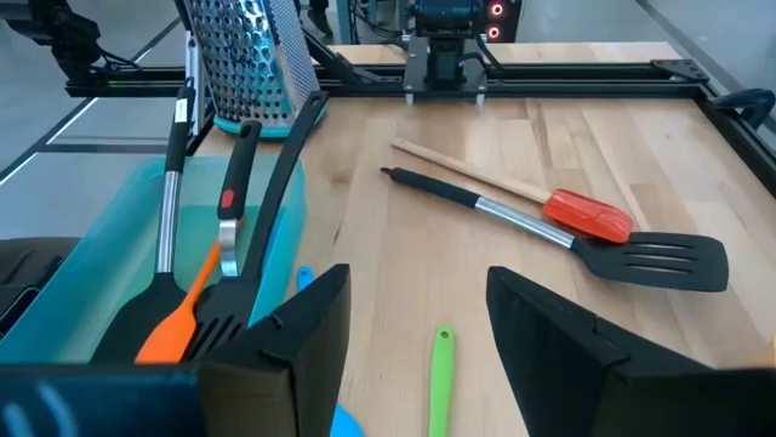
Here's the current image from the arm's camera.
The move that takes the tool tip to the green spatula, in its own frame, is 37mm to the right, 167mm down and 171mm forward.
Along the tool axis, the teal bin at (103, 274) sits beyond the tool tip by 243mm.
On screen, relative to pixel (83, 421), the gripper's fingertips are higher.
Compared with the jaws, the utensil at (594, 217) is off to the right.
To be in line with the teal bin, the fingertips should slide 290mm to the left.
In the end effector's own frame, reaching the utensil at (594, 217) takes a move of 203mm to the right, 87mm down and 279mm forward.
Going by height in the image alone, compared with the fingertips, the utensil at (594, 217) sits higher.
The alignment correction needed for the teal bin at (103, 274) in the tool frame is 290mm to the left and 134mm down.
